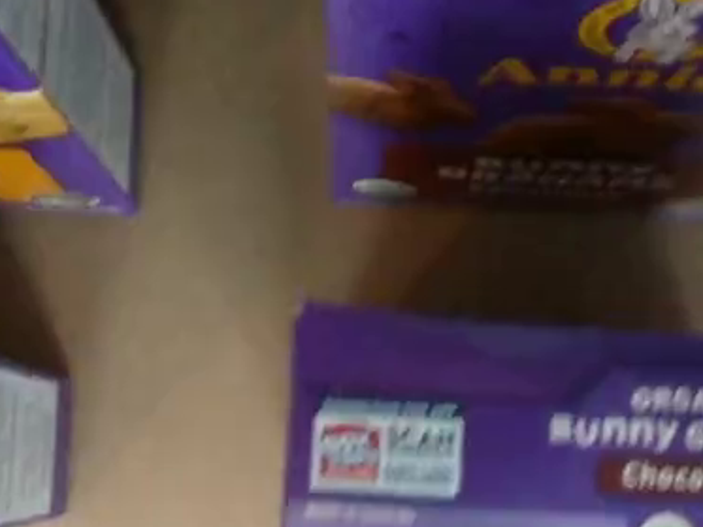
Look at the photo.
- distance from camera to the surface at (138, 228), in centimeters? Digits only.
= 40.0
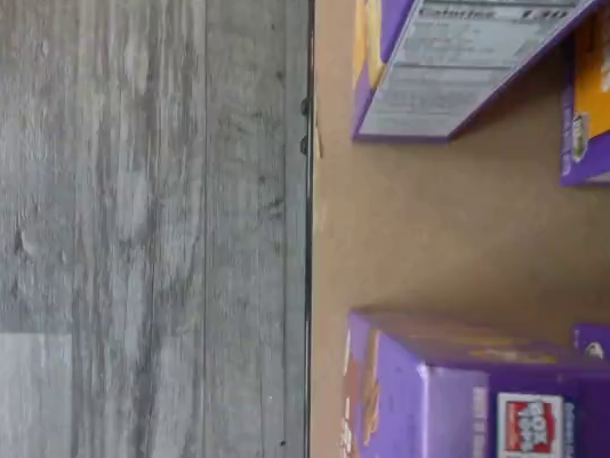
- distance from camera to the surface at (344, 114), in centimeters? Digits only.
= 34.6
